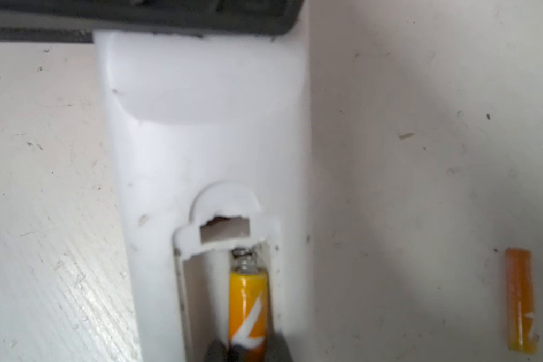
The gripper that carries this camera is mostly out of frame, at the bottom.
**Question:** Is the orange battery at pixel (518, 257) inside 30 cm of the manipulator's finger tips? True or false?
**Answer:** True.

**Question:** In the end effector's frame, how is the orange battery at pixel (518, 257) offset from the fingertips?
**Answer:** Right 13.1 cm, down 3.2 cm and forward 6.9 cm.

